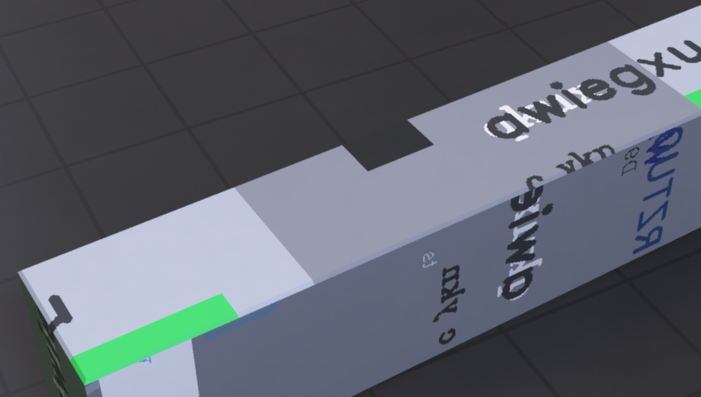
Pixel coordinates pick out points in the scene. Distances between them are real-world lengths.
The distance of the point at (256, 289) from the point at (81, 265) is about 40mm.
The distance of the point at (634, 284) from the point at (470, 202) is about 67mm.
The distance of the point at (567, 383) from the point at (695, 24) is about 110mm.
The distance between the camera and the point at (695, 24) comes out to 341mm.
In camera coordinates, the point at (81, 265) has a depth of 272mm.
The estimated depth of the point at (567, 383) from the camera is 302mm.
